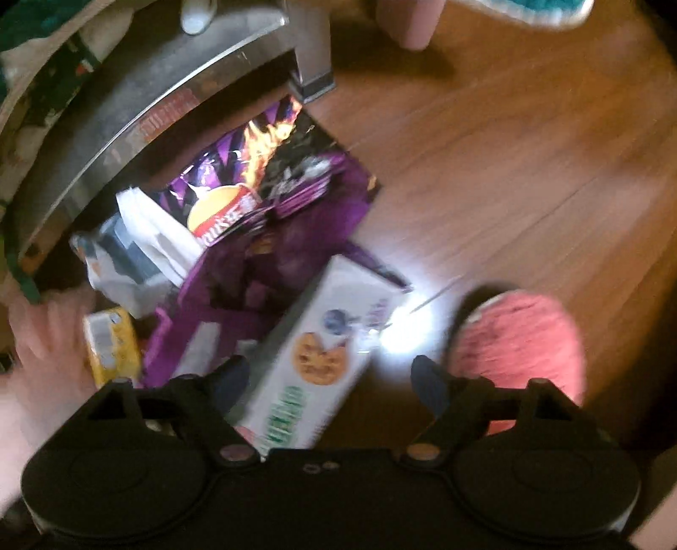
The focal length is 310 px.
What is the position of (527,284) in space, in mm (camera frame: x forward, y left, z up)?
(240, -174, 2)

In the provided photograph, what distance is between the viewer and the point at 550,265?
23.8 cm

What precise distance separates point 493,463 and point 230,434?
0.056 meters

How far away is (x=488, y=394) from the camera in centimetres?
8.0

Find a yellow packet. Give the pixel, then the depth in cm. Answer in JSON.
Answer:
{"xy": [112, 347], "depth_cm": 20.9}

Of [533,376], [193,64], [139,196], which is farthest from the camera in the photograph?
[139,196]

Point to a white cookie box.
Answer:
[322,356]

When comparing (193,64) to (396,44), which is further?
(396,44)

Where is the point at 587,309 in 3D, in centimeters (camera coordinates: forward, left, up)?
(23.9, -25.8, -2.2)

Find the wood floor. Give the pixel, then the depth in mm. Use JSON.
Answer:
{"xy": [529, 169], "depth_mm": 233}

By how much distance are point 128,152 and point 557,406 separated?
0.832 ft

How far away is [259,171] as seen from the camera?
22.8 centimetres

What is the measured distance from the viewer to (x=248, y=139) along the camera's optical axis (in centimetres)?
22.8

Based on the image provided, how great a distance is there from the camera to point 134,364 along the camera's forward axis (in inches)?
8.58

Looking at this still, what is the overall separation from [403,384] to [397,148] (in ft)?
0.643

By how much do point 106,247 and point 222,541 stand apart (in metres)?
0.256

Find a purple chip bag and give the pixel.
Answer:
[262, 191]

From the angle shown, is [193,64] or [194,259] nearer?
[193,64]

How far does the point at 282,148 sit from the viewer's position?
0.752 ft

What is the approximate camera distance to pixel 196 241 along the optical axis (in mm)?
222

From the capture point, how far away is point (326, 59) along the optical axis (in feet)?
0.648
